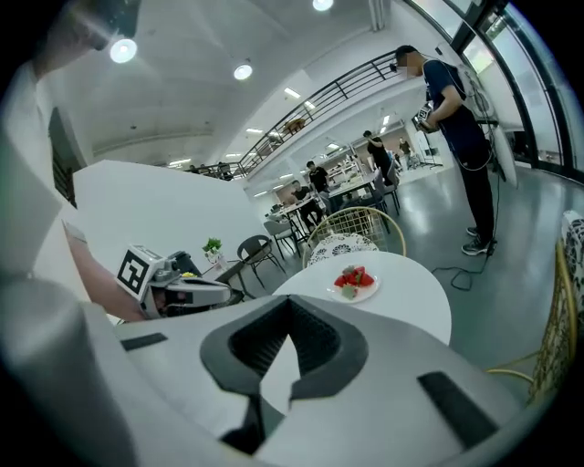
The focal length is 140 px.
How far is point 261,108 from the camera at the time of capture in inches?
156.30

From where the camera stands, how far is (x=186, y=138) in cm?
412.3

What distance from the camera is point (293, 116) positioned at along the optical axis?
4125 mm

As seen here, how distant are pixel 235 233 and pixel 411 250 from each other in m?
3.464

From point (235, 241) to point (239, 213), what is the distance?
0.830m

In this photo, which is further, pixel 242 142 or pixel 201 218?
pixel 242 142

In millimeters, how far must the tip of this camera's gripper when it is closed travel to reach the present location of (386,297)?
283

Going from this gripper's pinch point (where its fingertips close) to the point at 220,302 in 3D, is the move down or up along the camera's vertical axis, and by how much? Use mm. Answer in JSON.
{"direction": "down", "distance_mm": 62}

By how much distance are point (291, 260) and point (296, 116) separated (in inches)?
186.36

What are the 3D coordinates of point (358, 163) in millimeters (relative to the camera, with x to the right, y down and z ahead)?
(1914, -1953, 3551)

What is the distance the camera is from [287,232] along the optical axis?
7.735 feet

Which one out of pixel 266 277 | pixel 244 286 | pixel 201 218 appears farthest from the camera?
pixel 201 218

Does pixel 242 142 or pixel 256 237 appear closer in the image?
pixel 256 237

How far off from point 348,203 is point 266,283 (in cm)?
189.5

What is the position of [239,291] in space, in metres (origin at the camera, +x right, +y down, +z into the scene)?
(-0.553, 0.637, 1.333)

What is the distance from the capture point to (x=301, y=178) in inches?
185.23

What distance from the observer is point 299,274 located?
0.546 meters

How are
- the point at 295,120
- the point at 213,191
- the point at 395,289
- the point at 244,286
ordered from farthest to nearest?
the point at 295,120 > the point at 213,191 > the point at 244,286 > the point at 395,289

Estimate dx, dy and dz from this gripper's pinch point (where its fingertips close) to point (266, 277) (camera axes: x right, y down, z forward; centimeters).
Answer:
(-41.5, 73.1, 211.5)

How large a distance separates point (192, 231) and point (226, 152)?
4592 mm

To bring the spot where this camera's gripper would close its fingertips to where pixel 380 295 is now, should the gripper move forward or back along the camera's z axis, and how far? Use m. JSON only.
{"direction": "forward", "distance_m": 0.165}

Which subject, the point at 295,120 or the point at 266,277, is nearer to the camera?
the point at 266,277

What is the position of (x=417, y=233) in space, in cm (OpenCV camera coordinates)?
(150.7, 3.6, 132.4)

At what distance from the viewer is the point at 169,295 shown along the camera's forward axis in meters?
0.157

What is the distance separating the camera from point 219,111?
3.767 metres

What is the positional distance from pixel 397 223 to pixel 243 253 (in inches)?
98.29

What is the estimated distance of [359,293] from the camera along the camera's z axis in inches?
12.02
